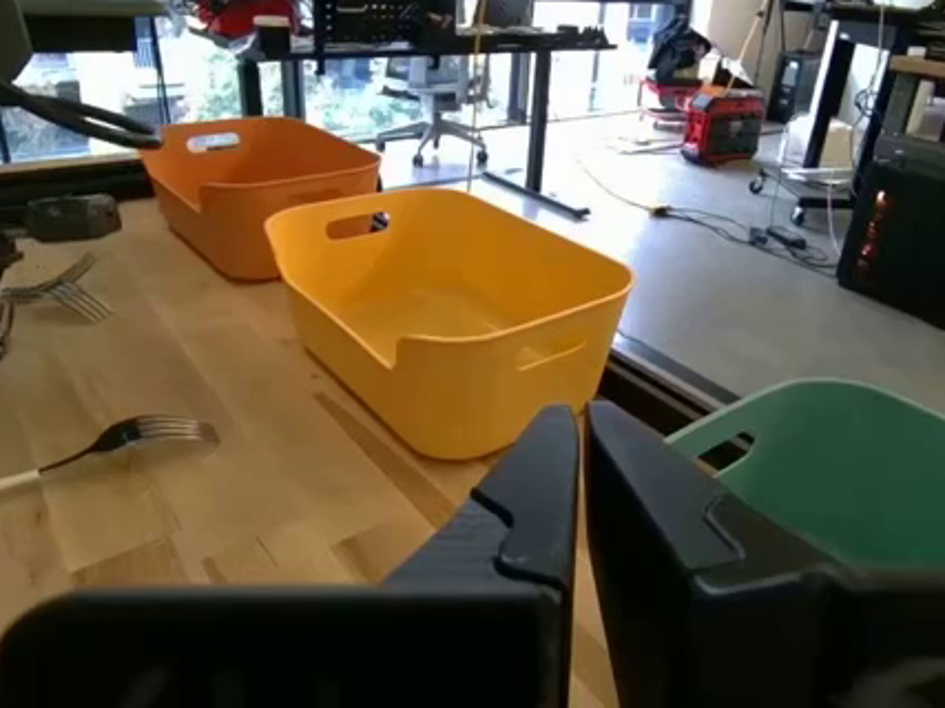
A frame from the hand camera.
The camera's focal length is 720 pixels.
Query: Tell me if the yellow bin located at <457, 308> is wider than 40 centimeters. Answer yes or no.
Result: no
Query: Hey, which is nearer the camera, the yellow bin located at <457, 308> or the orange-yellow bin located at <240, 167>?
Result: yellow bin
